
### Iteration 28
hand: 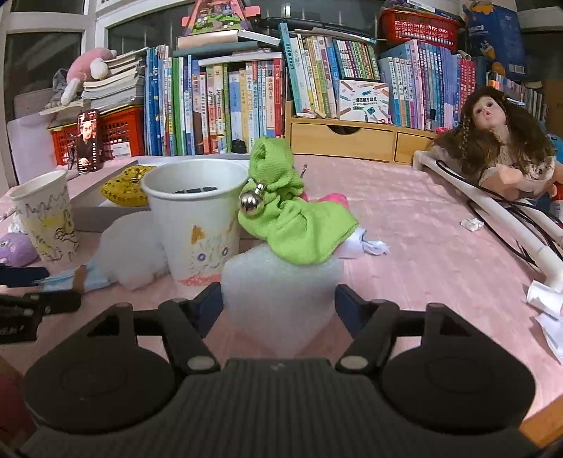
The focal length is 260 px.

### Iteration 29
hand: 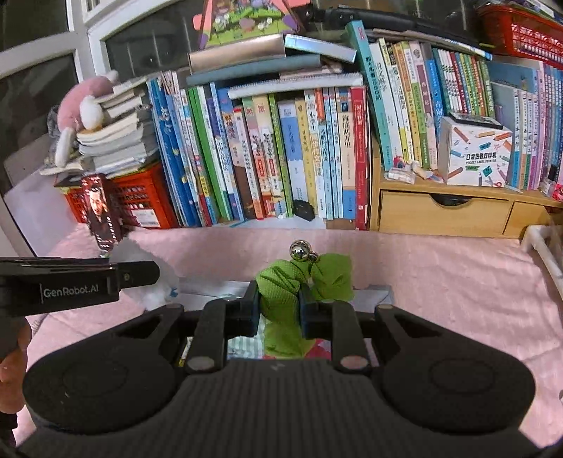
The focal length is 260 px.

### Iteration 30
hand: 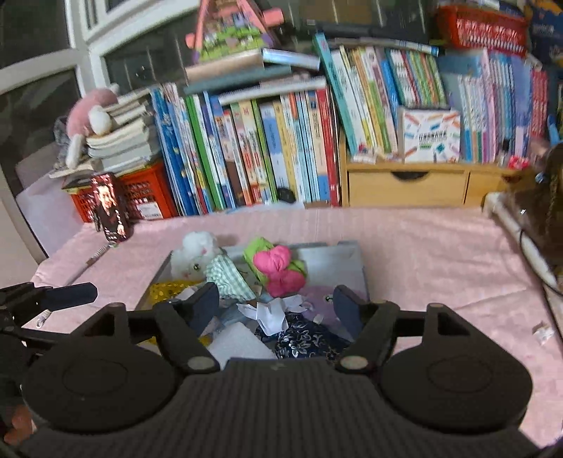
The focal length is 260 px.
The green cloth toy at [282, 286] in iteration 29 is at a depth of 131 mm.
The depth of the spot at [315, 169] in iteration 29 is 420 mm.
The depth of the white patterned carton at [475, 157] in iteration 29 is 296 mm.
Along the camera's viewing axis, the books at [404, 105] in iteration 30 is 403 mm out.
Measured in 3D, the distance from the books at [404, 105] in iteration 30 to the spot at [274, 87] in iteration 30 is 237 mm.
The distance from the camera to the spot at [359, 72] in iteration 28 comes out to 530 mm.
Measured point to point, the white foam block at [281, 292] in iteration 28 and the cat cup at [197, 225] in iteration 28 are 64 mm apart.
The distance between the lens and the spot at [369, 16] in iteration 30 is 484 mm.
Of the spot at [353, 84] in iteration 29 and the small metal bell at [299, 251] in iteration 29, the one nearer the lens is the small metal bell at [299, 251] in iteration 29.
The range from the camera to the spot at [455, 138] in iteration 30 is 373 mm.
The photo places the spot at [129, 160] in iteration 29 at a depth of 394 mm.
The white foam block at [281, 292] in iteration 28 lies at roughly 125 mm from the camera.
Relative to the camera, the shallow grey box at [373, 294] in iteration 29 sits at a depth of 282 mm.
